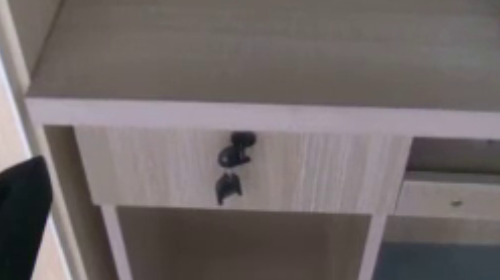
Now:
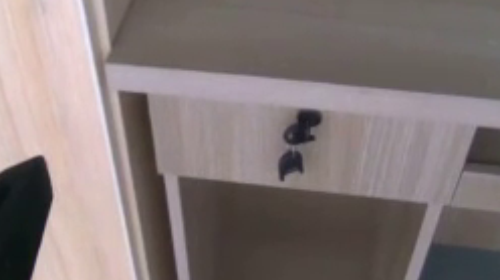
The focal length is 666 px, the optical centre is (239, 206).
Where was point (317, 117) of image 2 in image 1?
[251, 138]
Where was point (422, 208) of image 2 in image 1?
[367, 219]
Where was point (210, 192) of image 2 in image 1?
[150, 219]
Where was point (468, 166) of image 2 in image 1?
[408, 175]
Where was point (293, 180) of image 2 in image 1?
[232, 202]
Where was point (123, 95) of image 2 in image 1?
[49, 129]
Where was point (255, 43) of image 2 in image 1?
[181, 66]
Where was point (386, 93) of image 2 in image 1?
[318, 110]
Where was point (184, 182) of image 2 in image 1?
[122, 211]
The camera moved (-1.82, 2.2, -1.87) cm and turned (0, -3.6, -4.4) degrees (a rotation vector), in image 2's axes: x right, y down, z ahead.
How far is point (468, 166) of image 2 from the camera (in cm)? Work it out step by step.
Same point in image 1: (408, 175)
Lens distortion: small
Corrected for the turn = (408, 175) rotated by (0, 3.6, 4.4) degrees = (455, 189)
Shift in y = 189 - 166 = 23 px
Pixels from centre = 189 - 206 = -17 px
Depth = (focal length · move down - pixels from centre · move ahead) / shift = (666 · 2.2 - (-17) · (-1.87)) / 23 = (1465.2 - 31.79) / 23 = 1433.41 / 23 = 62.3 cm
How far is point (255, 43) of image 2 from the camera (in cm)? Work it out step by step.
Same point in image 1: (181, 66)
Lens distortion: small
Corrected for the turn = (181, 66) rotated by (0, 3.6, 4.4) degrees = (234, 64)
Shift in x = 234 - 255 = -21 px
Pixels from centre = 234 - 239 = -5 px
Depth = (focal length · move right - pixels from centre · move ahead) / shift = (666 · (-1.82) - (-5) · (-1.87)) / (-21) = (-1212.12 - 9.35) / (-21) = -1221.47 / (-21) = 58.2 cm
